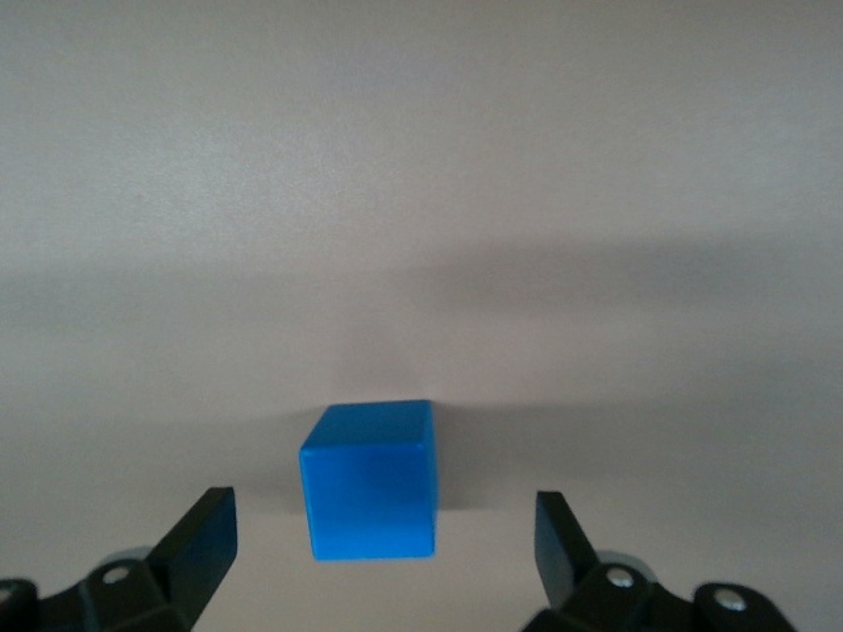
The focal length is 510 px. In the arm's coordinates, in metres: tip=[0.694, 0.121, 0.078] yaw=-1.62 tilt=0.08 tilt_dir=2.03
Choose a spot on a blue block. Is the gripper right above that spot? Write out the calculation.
Blue block: at (372, 482)
Spot straight below the gripper: (402, 458)
Gap right in the image ≈ -0.013 m
Gap up in the image ≈ -0.010 m
Image right, in the arm's axes = (cos(yaw), sin(yaw)) = (cos(-1.62), sin(-1.62)) = (-0.049, -0.999)
Image up, in the arm's axes = (-sin(yaw), cos(yaw)) = (0.999, -0.049)
Move = gap right * image right + gap up * image up = -0.013 * (-0.049, -0.999) + (-0.010) * (0.999, -0.049) = (-0.009, 0.013) m
New position = tip + move = (0.694, 0.121) + (-0.009, 0.013) = (0.685, 0.134) m
Distance to move = sqrt((-0.009)^2 + 0.013^2) = 0.016 m
Lined up (within 0.02 m)? 0.016 < 0.02, so yes
